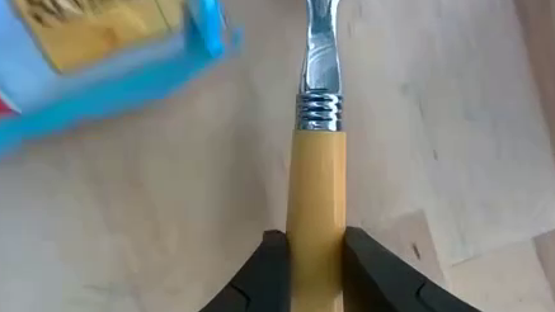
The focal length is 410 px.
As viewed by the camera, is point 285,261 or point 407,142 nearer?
point 285,261

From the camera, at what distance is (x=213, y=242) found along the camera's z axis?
0.118 m

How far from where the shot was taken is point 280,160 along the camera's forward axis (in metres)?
0.119

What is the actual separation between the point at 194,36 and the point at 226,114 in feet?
0.104

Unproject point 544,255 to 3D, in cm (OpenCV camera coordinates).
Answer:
(8.1, 3.0, 12.2)

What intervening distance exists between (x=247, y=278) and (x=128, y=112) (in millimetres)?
63

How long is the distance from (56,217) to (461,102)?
0.120 meters

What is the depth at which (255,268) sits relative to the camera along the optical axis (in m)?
0.082

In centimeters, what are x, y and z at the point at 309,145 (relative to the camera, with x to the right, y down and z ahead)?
(0.7, -0.2, 9.8)

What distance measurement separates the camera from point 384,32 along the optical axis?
11.9 centimetres

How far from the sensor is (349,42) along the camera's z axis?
0.119 meters

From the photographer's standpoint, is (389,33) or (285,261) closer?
(285,261)

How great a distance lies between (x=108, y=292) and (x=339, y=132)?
0.260ft

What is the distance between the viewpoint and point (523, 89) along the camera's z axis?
0.398 feet

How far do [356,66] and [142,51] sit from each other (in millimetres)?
60

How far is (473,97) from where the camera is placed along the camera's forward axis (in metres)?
0.121

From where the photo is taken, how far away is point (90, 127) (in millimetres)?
116

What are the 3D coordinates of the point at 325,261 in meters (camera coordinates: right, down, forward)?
(0.011, 0.024, 0.093)

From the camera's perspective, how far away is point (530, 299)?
122mm

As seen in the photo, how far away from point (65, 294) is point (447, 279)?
112 mm
